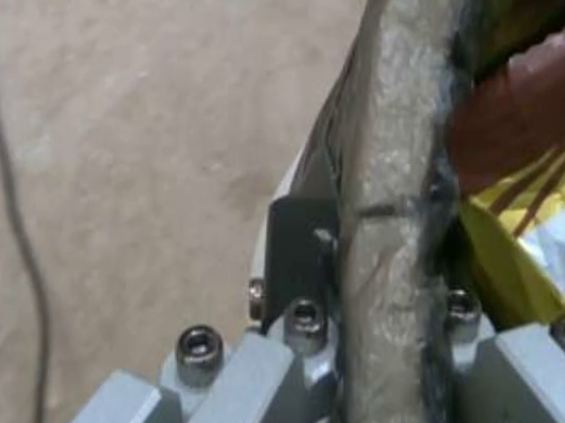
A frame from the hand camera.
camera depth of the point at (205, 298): 443 millimetres
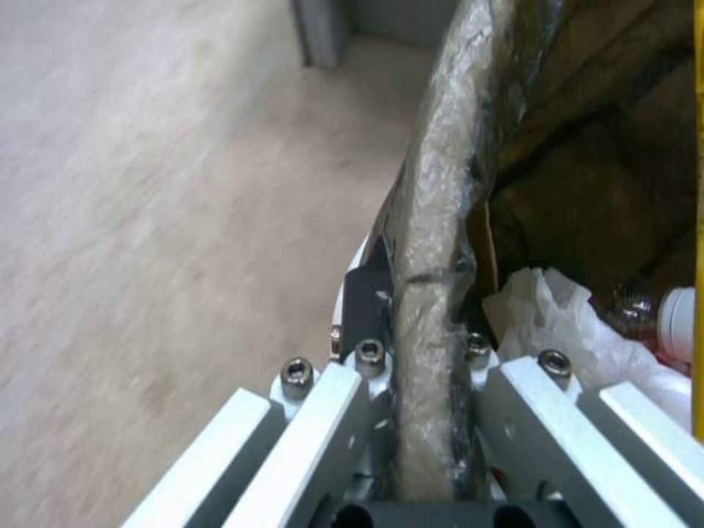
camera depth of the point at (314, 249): 511 millimetres
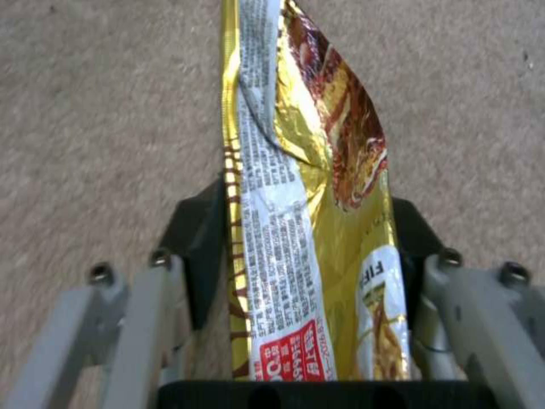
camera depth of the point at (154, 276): 74 millimetres
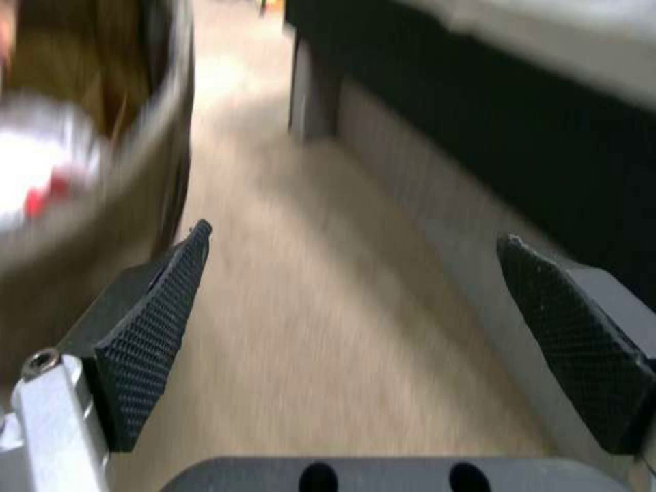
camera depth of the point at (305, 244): 518 millimetres
